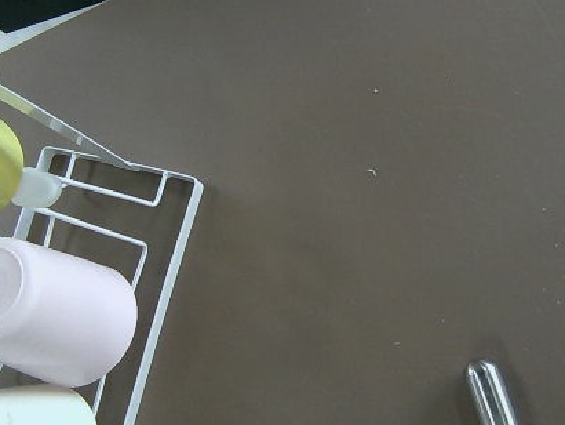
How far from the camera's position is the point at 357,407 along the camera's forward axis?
0.43m

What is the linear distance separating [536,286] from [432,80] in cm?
16.7

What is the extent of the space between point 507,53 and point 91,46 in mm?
333

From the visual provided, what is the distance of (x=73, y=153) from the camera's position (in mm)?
512

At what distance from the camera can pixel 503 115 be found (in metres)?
0.45

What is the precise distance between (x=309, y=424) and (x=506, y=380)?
0.14 metres

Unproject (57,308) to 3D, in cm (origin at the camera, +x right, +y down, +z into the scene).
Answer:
(-11.4, 4.9, 33.7)

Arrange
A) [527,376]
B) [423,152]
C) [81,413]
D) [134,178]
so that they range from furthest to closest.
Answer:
[134,178] > [423,152] > [527,376] > [81,413]

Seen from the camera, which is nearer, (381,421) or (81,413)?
(81,413)

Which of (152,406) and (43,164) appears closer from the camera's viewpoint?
(152,406)

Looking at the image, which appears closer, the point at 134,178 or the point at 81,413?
the point at 81,413

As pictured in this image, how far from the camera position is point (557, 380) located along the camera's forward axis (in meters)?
0.41

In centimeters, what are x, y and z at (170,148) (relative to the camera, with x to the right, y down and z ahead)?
(-8.6, -5.0, 50.5)

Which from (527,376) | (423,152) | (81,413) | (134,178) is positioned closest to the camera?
(81,413)

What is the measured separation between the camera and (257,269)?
1.534 feet

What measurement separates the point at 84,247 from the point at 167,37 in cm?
17.9

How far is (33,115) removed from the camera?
0.40m

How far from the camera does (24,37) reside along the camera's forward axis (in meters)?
0.64

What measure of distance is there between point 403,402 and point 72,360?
210 millimetres

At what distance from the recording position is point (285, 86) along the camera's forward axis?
495 millimetres

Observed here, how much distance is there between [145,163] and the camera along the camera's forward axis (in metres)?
0.51

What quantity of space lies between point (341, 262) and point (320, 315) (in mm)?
40

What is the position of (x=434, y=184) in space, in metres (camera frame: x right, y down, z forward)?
(0.109, -0.020, 0.452)
